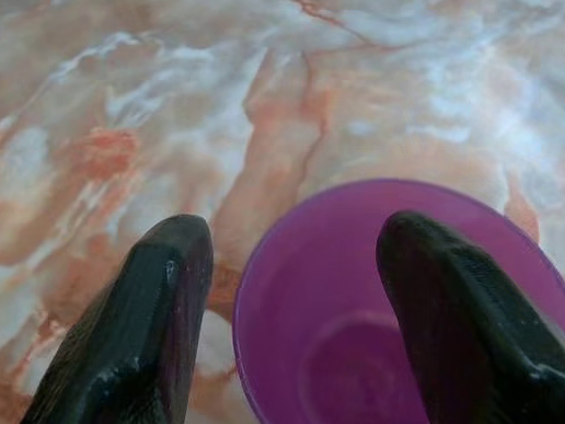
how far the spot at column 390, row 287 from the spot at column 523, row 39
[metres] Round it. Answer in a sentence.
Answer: The distance of the spot at column 390, row 287 from the spot at column 523, row 39 is about 0.23 m.
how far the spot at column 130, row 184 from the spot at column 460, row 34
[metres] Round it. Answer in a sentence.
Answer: The distance of the spot at column 130, row 184 from the spot at column 460, row 34 is about 0.22 m.
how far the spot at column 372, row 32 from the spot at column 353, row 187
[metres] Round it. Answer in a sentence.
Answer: The distance of the spot at column 372, row 32 from the spot at column 353, row 187 is about 0.20 m.
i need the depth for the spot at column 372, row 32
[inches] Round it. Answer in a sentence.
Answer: The estimated depth of the spot at column 372, row 32 from the camera is 11 in.
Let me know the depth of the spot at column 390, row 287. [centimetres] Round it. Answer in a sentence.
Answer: The range from the camera to the spot at column 390, row 287 is 10 cm.
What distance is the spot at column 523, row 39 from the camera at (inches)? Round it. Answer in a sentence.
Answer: In this image, the depth of the spot at column 523, row 39 is roughly 10 in.
